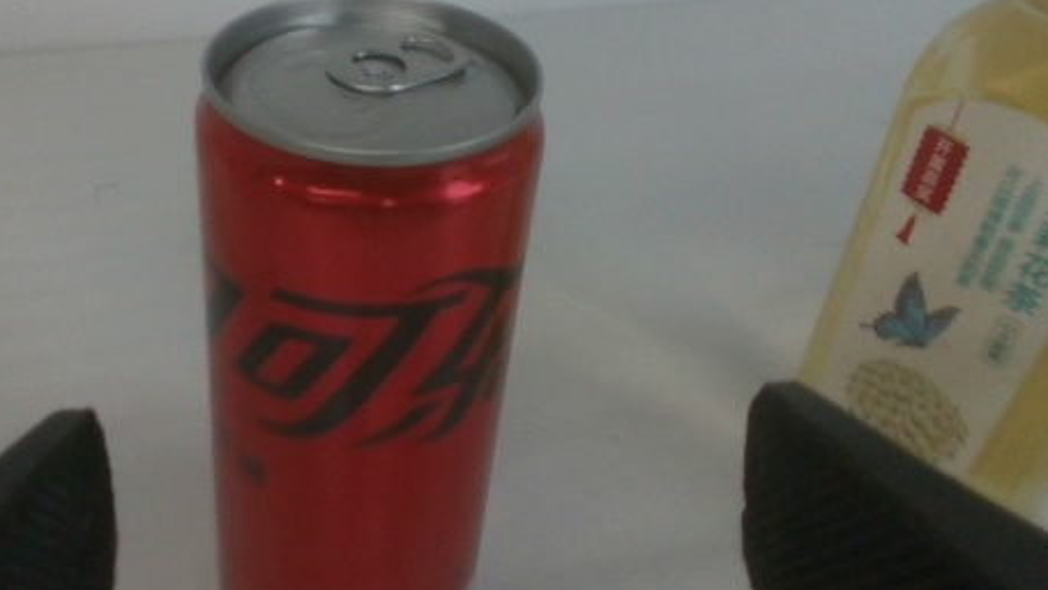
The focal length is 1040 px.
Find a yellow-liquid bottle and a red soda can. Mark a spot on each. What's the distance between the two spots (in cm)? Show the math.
Yellow-liquid bottle: at (975, 335), depth ≈ 23.2 cm
Red soda can: at (369, 118), depth ≈ 16.2 cm
Offset across the image ≈ 13.9 cm
Depth offset = 23.2 − 16.2 = 7.0 cm
Distance = √(offset across the image² + depth offset²) = √(13.9² + 7.0²) = 15.6 cm
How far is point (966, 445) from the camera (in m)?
0.244
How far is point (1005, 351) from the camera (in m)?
0.229
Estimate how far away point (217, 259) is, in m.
0.175
